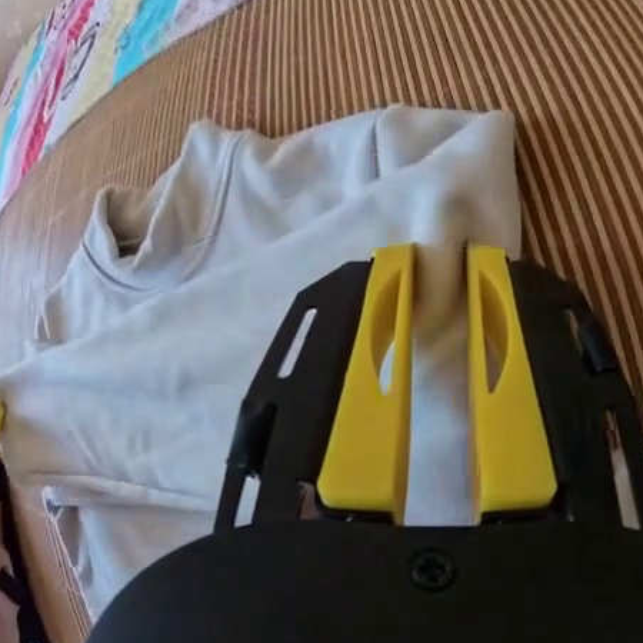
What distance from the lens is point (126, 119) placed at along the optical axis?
0.463 m

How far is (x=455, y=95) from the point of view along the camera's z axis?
223mm

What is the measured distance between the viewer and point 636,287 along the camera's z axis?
0.499 feet

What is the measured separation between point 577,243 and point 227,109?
327 millimetres

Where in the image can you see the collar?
(162, 226)

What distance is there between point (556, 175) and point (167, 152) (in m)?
0.372

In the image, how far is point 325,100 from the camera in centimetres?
28.2

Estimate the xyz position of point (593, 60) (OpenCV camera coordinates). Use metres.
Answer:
(0.159, -0.159, 0.169)

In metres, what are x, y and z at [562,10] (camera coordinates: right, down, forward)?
(0.152, -0.210, 0.181)

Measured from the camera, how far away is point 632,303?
0.153 m

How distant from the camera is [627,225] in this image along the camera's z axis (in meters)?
0.156

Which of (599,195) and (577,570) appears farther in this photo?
(599,195)

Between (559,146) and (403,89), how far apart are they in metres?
0.121

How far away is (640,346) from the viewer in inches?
5.85

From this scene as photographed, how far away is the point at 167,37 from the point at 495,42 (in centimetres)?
47.8

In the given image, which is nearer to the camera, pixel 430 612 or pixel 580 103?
pixel 430 612

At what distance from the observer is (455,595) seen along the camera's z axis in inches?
1.79

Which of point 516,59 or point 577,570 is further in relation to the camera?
point 516,59
